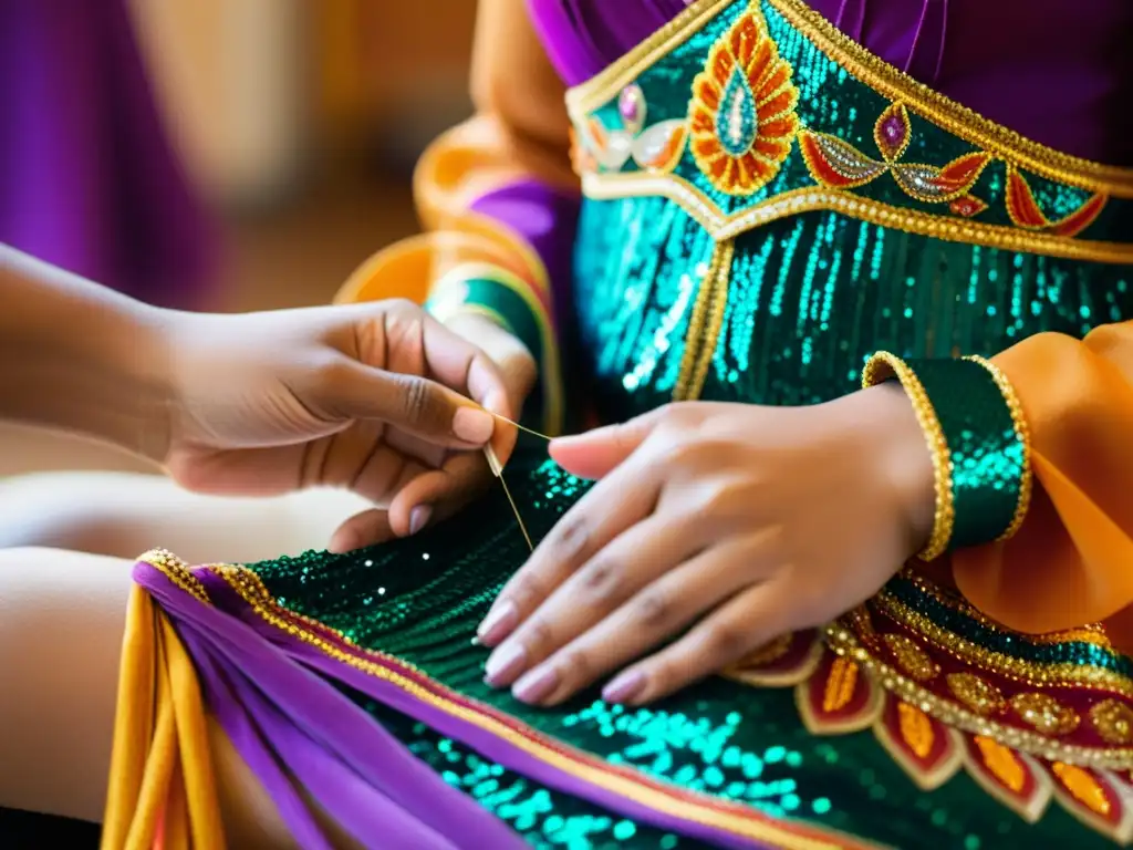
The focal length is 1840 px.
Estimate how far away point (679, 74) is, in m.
0.781
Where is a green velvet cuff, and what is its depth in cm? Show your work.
Position in the image: (968, 445)
Edge pixels: (938, 360), (997, 538)
Apparent size = √((997 − 938)² + (538 − 360)²) = 188 px
True size ≈ 6.7 cm
Distance = focal length × true size ÷ apparent size = 1840 × 6.7 ÷ 188 = 65.6 cm
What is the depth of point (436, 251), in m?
0.957
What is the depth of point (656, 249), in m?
0.809
